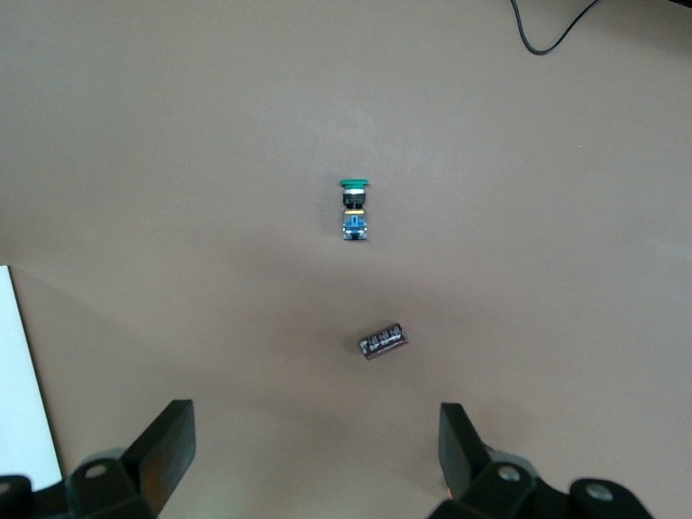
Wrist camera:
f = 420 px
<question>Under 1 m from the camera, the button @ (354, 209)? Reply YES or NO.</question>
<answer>YES</answer>
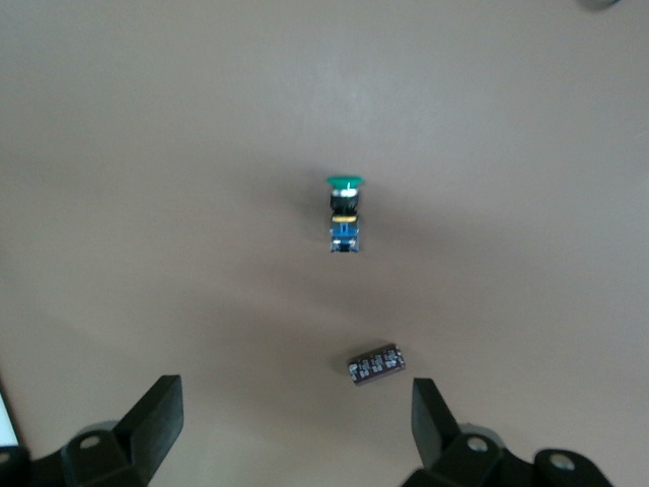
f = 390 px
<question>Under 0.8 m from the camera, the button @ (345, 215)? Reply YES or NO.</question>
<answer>YES</answer>
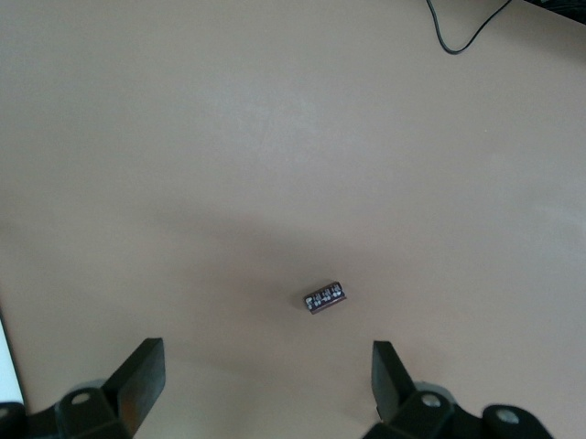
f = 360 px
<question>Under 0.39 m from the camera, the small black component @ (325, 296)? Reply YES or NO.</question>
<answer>NO</answer>
